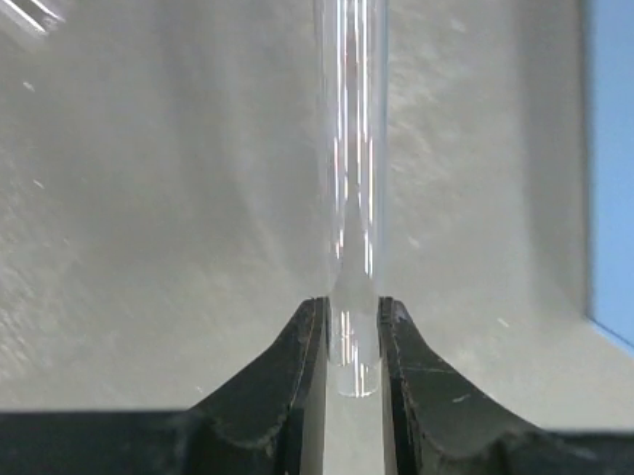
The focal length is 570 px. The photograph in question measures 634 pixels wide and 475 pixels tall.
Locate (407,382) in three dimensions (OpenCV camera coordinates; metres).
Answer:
(0.014, 0.023, 0.089)

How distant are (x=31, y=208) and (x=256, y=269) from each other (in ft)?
0.233

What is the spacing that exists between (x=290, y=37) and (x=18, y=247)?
10.3cm

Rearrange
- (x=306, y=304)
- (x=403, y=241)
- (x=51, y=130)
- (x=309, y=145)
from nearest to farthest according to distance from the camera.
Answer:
(x=306, y=304) < (x=51, y=130) < (x=309, y=145) < (x=403, y=241)

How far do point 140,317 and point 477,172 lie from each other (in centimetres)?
13.0

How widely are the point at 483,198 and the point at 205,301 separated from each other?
10.9 cm

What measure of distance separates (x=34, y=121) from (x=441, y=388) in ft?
0.449

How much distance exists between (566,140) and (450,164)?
0.050 m

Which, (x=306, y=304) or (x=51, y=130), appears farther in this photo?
(x=51, y=130)

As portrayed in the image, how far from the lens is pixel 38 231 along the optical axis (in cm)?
17.4

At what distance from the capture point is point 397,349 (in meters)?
0.105

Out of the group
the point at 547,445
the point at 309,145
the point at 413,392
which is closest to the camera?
the point at 547,445

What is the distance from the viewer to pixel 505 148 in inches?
8.19

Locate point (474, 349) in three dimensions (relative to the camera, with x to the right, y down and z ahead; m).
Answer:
(0.067, 0.047, 0.236)

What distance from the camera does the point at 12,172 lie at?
6.55 inches

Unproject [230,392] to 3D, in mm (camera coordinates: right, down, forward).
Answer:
(-13, 24, 87)

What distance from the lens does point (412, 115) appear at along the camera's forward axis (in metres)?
0.194

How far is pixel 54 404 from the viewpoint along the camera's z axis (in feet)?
0.634

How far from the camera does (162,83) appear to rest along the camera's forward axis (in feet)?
0.555

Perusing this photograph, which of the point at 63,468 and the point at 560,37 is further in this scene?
the point at 560,37

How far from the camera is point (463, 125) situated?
7.89 inches

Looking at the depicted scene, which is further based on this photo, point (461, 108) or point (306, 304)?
point (461, 108)

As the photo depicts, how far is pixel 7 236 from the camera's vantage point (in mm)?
172
